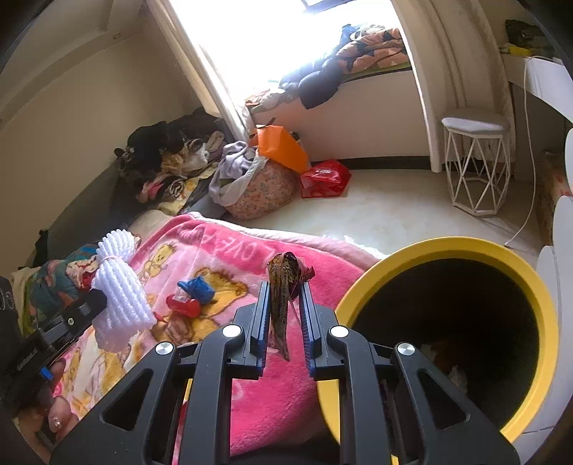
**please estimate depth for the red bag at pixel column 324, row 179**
Estimated at 54.6 inches.

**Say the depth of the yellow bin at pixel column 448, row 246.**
Somewhere near 8.4 inches.

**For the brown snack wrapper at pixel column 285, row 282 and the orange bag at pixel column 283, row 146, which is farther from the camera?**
The orange bag sits farther back.

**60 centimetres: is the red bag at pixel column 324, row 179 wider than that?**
No.

